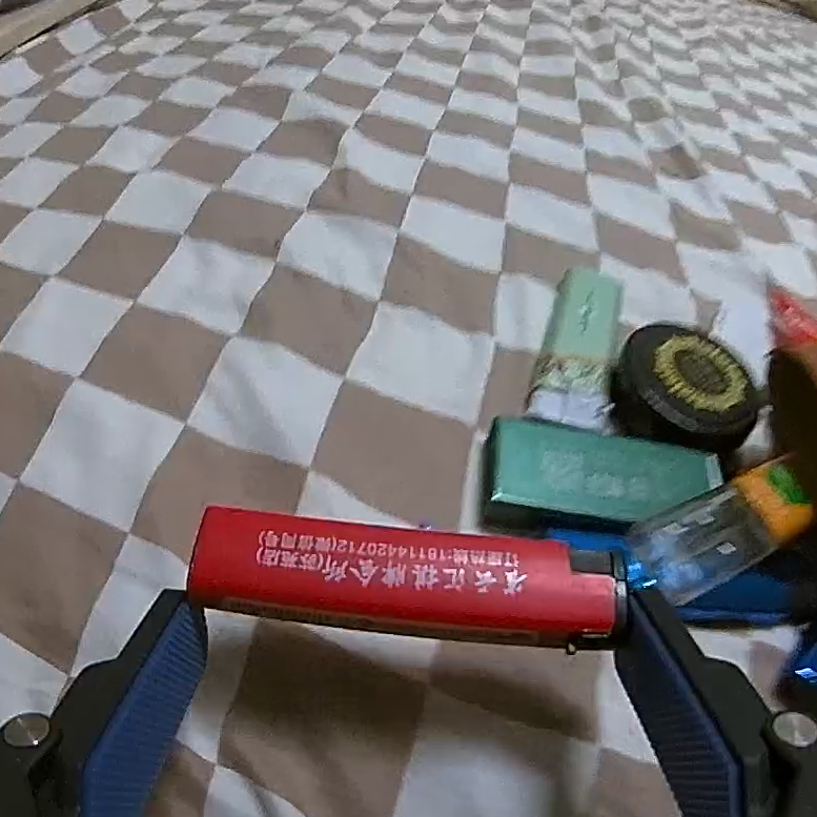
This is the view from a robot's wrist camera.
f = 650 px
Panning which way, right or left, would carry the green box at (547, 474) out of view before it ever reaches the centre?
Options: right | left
left
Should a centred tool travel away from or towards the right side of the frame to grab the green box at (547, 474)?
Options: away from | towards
towards
